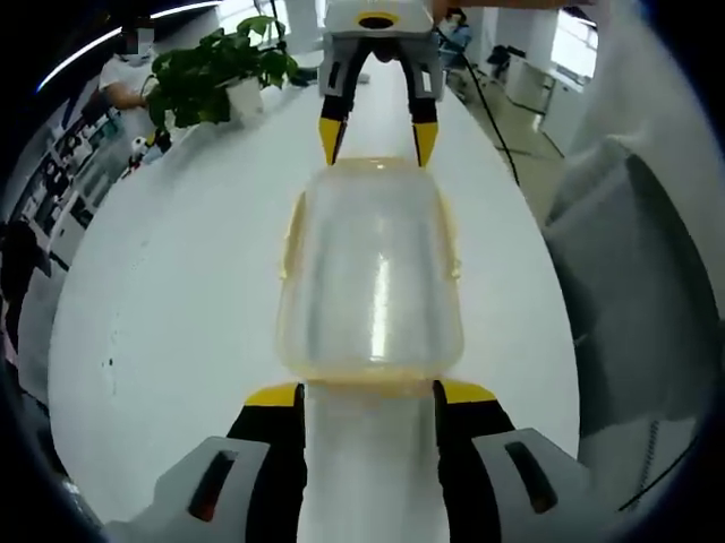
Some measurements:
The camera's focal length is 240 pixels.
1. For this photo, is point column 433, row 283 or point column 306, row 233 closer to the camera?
point column 433, row 283
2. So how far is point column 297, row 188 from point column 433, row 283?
around 21.1 centimetres
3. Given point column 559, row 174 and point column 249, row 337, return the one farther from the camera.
point column 559, row 174
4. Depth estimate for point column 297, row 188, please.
around 29.5 centimetres
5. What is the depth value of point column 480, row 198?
around 27.6 centimetres
